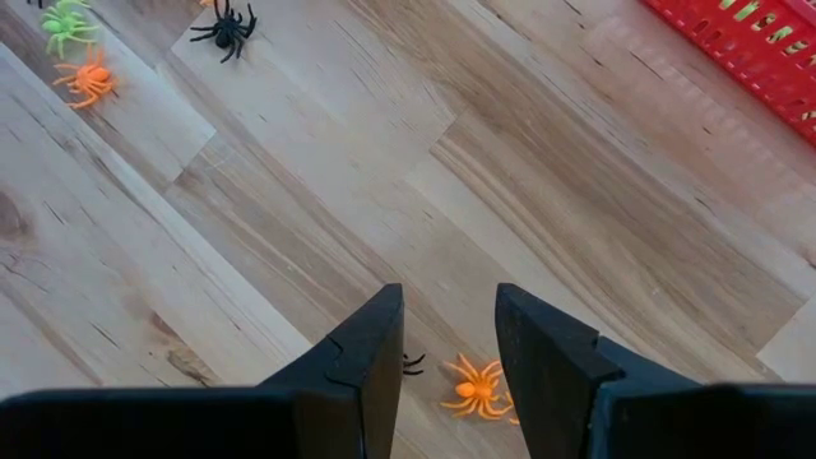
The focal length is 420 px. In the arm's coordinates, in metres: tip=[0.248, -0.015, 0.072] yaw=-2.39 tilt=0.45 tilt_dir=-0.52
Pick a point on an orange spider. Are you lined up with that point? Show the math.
Orange spider: pixel (474, 389)
Spot straight below the gripper: (465, 283)
Offset right in the picture ≈ 0.004 m
Offset up in the picture ≈ -0.049 m
Picture right, in the arm's axes = (cos(yaw), sin(yaw)) = (cos(-2.39), sin(-2.39)) = (-0.731, -0.683)
Picture up, in the arm's axes = (-sin(yaw), cos(yaw)) = (0.683, -0.731)
Move = offset right × picture right + offset up × picture up = 0.004 × (-0.731, -0.683) + (-0.049) × (0.683, -0.731) = (-0.036, 0.033) m
Goal = tip + move = (0.248, -0.015) + (-0.036, 0.033) = (0.212, 0.018) m
Distance to move = √((-0.036)² + 0.033²) = 0.049 m
Lined up (within 0.02 m)? 0.049 ≥ 0.02, so no
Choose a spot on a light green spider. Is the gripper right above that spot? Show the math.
Light green spider: pixel (64, 21)
Spot straight below the gripper: (465, 283)
Offset right in the picture ≈ -0.211 m
Offset up in the picture ≈ 0.137 m
Picture right, in the arm's axes = (cos(yaw), sin(yaw)) = (cos(-2.39), sin(-2.39)) = (-0.731, -0.683)
Picture up, in the arm's axes = (-sin(yaw), cos(yaw)) = (0.683, -0.731)
Move = offset right × picture right + offset up × picture up = -0.211 × (-0.731, -0.683) + 0.137 × (0.683, -0.731) = (0.248, 0.044) m
Goal = tip + move = (0.248, -0.015) + (0.248, 0.044) = (0.496, 0.029) m
Distance to move = √(0.248² + 0.044²) = 0.252 m
Lined up (within 0.02 m)? 0.252 ≥ 0.02, so no
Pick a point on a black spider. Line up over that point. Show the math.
Black spider: pixel (227, 31)
Spot straight below the gripper: (465, 283)
Offset right in the picture ≈ -0.119 m
Offset up in the picture ≈ 0.126 m
Picture right, in the arm's axes = (cos(yaw), sin(yaw)) = (cos(-2.39), sin(-2.39)) = (-0.731, -0.683)
Picture up, in the arm's axes = (-sin(yaw), cos(yaw)) = (0.683, -0.731)
Move = offset right × picture right + offset up × picture up = -0.119 × (-0.731, -0.683) + 0.126 × (0.683, -0.731) = (0.173, -0.011) m
Goal = tip + move = (0.248, -0.015) + (0.173, -0.011) = (0.421, -0.026) m
Distance to move = √(0.173² + (-0.011)²) = 0.173 m
Lined up to begin with (within 0.02 m)? 0.173 ≥ 0.02, so no
